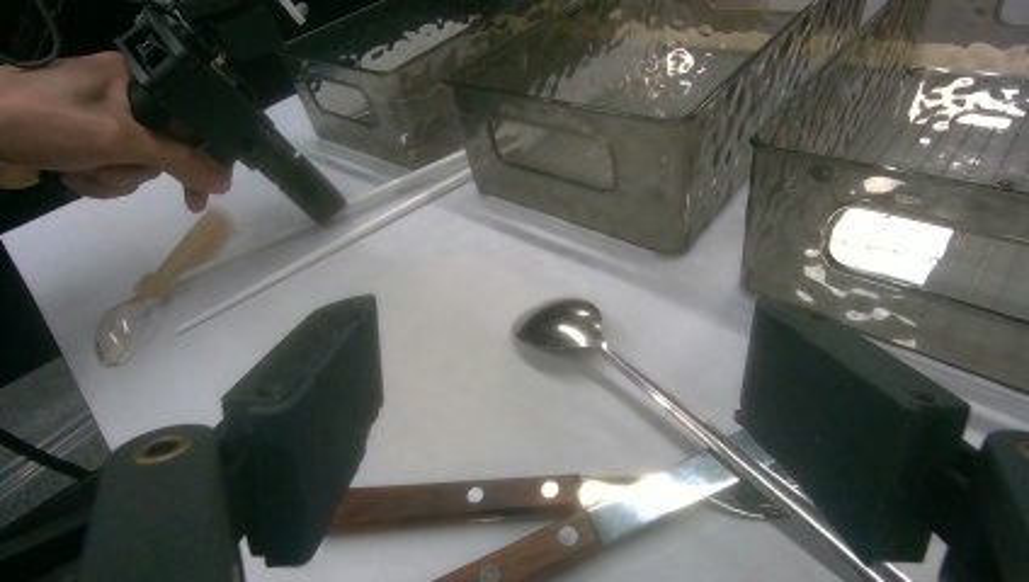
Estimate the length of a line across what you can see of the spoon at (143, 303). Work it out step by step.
Physical span ≈ 12.4 cm
Edge pixels: (98, 357), (220, 212)
Apparent span = sqrt((220 - 98)^2 + (357 - 212)^2) = 189 px
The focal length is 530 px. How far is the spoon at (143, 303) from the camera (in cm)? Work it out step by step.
Distance from the camera = focal length * physical span / apparent span = 530 * 12.4 / 189 = 34.8 cm
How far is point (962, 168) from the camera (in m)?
0.279
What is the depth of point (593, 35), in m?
0.391
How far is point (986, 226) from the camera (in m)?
0.159
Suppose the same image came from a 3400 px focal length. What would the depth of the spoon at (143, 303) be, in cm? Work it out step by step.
Distance from the camera = focal length * physical span / apparent span = 3400 * 12.4 / 189 = 223.1 cm
